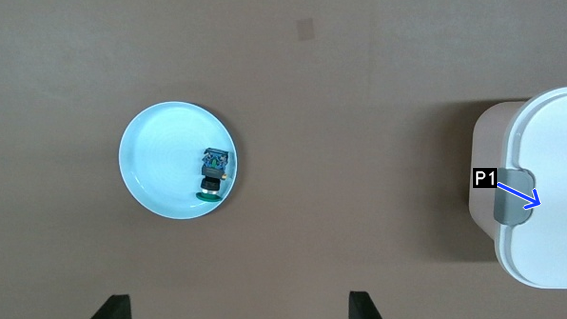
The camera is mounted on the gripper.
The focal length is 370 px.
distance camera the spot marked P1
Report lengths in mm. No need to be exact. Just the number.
411
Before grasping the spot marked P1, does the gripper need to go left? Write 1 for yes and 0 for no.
0
